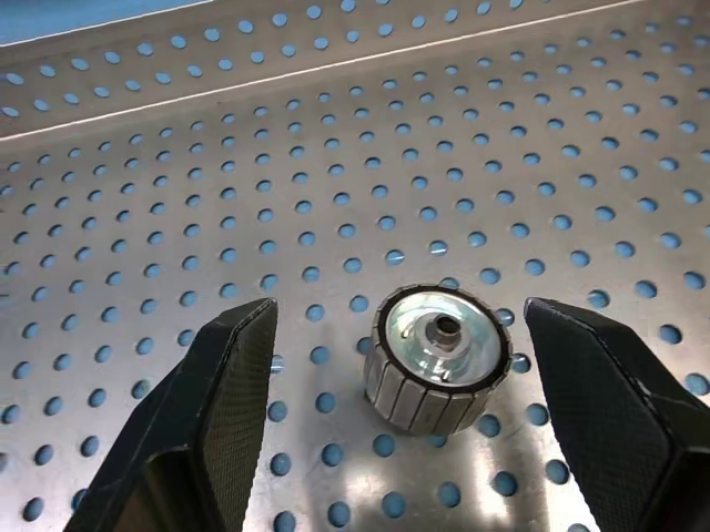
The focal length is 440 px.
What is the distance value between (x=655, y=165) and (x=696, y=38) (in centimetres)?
8.1

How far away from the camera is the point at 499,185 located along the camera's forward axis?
16.7cm

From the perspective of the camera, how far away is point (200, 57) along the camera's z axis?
0.661ft

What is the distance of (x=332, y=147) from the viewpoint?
0.19m

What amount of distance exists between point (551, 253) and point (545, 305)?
6.0 cm

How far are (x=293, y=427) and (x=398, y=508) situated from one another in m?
0.04

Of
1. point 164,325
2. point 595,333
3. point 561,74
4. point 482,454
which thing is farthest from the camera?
point 561,74

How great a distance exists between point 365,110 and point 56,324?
154 mm

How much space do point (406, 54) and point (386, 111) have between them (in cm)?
4.0

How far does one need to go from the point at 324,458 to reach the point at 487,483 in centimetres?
4.6

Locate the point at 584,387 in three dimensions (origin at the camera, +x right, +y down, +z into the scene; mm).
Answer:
(43, 21, 78)

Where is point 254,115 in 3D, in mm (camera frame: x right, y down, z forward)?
(-45, -72, 204)

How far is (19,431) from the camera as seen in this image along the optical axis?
142 millimetres

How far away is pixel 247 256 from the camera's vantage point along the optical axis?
16.5 cm

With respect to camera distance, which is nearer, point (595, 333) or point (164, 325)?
point (595, 333)

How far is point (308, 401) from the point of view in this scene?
0.14 meters

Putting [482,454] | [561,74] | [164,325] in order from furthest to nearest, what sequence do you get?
[561,74] → [164,325] → [482,454]

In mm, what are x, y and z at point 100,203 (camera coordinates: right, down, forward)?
(-109, -29, 189)

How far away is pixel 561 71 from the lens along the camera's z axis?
19.6 cm

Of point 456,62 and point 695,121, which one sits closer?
point 695,121

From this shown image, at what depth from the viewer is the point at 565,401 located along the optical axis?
8.7cm

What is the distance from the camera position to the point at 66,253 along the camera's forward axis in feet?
0.58

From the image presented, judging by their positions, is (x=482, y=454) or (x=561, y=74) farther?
(x=561, y=74)
